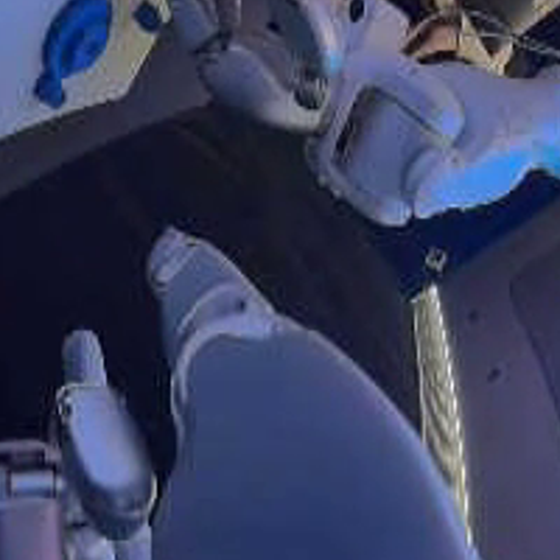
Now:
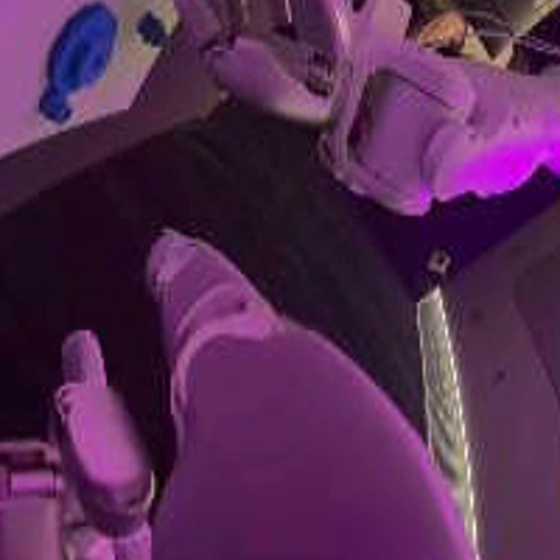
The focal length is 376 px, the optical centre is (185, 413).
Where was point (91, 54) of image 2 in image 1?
[86, 40]
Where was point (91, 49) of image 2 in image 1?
[86, 34]
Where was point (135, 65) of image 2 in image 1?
[132, 52]
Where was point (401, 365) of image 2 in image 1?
[399, 365]
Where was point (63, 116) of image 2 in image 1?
[59, 100]
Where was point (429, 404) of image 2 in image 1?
[425, 404]
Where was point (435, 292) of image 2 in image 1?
[432, 290]
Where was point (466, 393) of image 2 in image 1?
[462, 393]
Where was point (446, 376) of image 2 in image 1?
[442, 376]
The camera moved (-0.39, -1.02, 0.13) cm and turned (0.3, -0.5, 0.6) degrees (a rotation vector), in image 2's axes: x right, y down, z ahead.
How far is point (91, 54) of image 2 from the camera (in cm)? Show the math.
Match in image 1: (86, 40)
Lens distortion: too large to triangulate
Depth ≈ 21.3 cm
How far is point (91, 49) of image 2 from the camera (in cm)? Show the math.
Match in image 1: (86, 34)
Lens distortion: too large to triangulate
Depth ≈ 21.0 cm
